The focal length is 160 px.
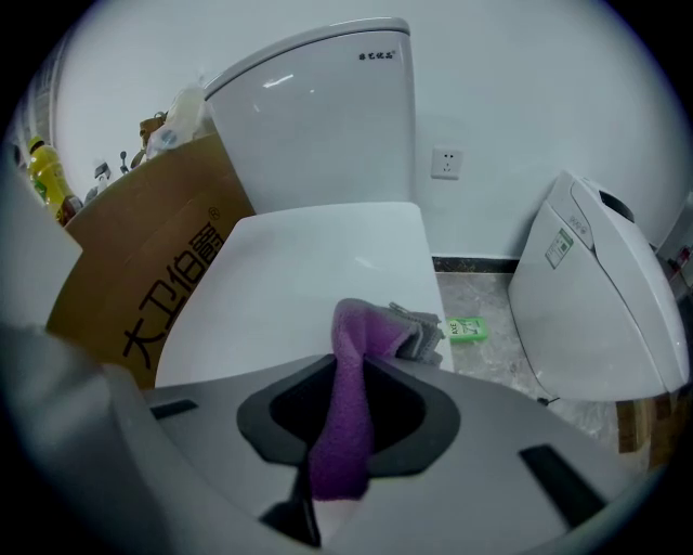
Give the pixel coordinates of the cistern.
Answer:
(314, 119)

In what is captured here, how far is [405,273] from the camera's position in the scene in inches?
6.67

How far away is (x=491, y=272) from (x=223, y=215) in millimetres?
1023

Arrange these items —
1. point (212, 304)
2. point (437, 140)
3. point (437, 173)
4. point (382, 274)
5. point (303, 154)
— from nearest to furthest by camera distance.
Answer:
1. point (382, 274)
2. point (212, 304)
3. point (303, 154)
4. point (437, 140)
5. point (437, 173)

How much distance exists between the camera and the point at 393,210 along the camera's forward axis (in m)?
0.228

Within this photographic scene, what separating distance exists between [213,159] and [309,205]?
0.305 m

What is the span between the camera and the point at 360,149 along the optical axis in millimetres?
219

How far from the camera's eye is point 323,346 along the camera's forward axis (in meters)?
0.144

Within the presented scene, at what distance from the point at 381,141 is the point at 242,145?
0.249 metres

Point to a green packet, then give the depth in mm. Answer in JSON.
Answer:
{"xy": [466, 328], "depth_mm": 462}

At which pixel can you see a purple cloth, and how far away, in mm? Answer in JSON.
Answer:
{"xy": [353, 401], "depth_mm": 86}

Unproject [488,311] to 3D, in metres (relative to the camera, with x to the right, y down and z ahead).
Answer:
(0.546, 0.137, 0.517)

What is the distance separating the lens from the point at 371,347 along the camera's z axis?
0.355 feet

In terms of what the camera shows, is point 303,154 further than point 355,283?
Yes

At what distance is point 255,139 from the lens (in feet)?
0.696

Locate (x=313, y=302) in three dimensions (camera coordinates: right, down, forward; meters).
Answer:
(-0.038, 0.028, 0.171)

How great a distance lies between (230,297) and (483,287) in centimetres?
83.1

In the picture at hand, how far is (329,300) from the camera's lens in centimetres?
16.9

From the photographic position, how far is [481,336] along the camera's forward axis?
0.440 m

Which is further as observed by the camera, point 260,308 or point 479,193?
point 479,193
